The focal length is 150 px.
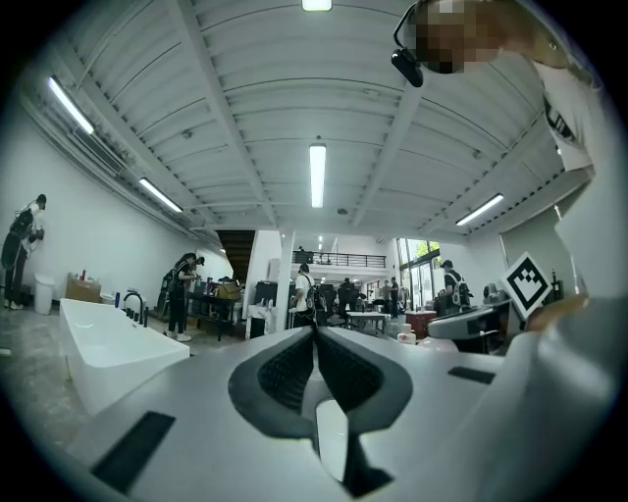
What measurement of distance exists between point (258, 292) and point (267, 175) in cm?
344.5

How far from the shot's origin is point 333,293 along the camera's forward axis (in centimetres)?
481.1

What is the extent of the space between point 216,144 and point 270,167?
1178mm

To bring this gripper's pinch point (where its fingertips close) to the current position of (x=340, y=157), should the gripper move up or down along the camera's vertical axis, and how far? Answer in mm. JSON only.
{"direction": "up", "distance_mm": 1871}

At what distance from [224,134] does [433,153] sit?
3624 mm

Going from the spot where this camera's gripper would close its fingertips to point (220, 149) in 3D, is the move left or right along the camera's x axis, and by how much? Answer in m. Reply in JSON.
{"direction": "left", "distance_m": 1.871}

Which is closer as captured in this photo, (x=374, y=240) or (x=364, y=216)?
(x=364, y=216)

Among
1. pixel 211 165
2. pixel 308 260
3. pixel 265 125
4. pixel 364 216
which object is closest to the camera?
pixel 265 125

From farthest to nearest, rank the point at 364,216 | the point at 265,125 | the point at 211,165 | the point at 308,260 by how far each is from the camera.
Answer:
the point at 308,260 > the point at 364,216 > the point at 211,165 > the point at 265,125

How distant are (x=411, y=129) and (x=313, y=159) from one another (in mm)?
1701

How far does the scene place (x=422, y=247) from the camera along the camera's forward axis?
7.718 metres

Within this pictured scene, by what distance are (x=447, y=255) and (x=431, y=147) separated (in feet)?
19.743

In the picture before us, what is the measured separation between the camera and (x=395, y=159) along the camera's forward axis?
7.681 ft

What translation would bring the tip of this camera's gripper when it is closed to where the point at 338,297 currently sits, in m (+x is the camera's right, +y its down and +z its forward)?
(0.766, 1.453, 4.747)

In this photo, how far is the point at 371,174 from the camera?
2802 mm

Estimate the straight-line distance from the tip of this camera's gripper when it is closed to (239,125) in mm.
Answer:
3059

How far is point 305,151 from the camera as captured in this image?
2.411 metres

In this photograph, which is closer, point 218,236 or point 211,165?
point 211,165

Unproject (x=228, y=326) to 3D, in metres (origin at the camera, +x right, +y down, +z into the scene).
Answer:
(-2.831, 2.410, 4.126)

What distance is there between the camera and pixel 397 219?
436.4cm

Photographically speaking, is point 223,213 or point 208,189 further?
point 223,213

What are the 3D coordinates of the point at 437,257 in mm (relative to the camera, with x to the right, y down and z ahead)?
(6602, 225, 6691)

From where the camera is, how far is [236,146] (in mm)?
2000

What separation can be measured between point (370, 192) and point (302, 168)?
5.123ft

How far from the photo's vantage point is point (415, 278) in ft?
26.249

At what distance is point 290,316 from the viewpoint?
4.337 m

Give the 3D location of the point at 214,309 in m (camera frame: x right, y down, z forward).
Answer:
(-3.283, 1.836, 4.117)
